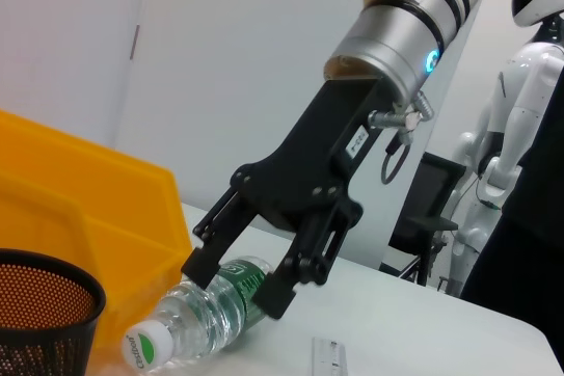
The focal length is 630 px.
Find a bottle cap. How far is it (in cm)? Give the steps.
Location: (149, 340)
Opposite edges: (123, 357), (169, 334)
Span in the image = sqrt((169 - 123)**2 + (357 - 334)**2) = 51 px
Physical span ~ 3.3 cm
Depth = focal length * physical span / span in the image = 630 * 3.3 / 51 = 40.8 cm
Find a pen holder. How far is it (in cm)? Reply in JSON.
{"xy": [26, 309], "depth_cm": 34.2}
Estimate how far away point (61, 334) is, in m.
0.281
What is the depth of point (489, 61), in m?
2.341
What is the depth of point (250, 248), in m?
0.752
